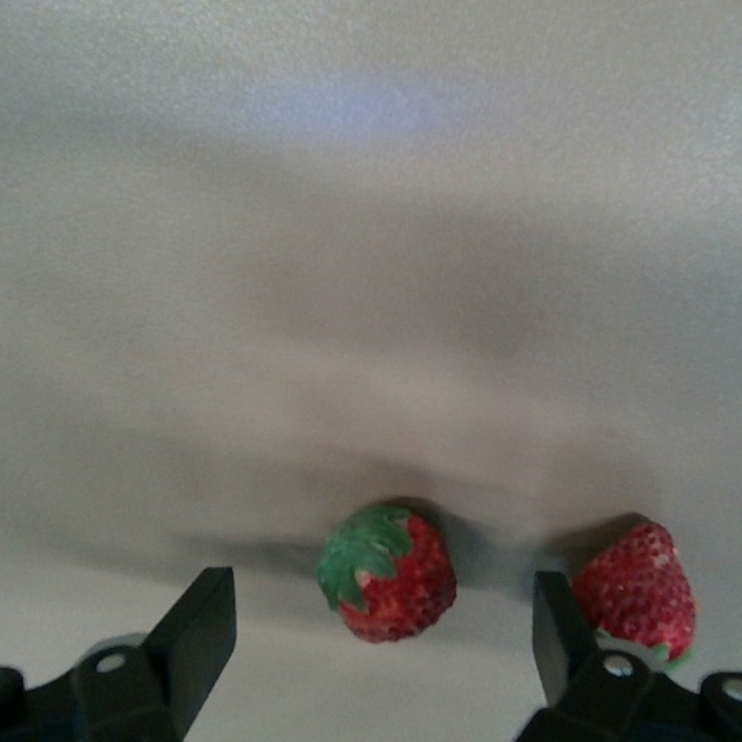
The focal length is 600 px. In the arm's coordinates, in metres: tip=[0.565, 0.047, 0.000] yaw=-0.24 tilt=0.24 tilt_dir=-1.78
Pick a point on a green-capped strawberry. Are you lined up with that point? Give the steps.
Green-capped strawberry: pixel (388, 572)
Where the gripper would land: (389, 591)
Gap right in the image ≈ 0.002 m
Gap up in the image ≈ 0.022 m
Image right, in the arm's axes = (cos(yaw), sin(yaw)) = (cos(-0.24), sin(-0.24)) = (0.971, -0.238)
Image up, in the arm's axes = (-sin(yaw), cos(yaw)) = (0.238, 0.971)
Move = gap right * image right + gap up * image up = 0.002 * (0.971, -0.238) + 0.022 * (0.238, 0.971) = (0.007, 0.021) m
Target = tip + move = (0.565, 0.047) + (0.007, 0.021) = (0.572, 0.068) m
Length of the move = sqrt(0.007^2 + 0.021^2) = 0.022 m
Lined up (within 0.02 m)? 0.022 >= 0.02, so no
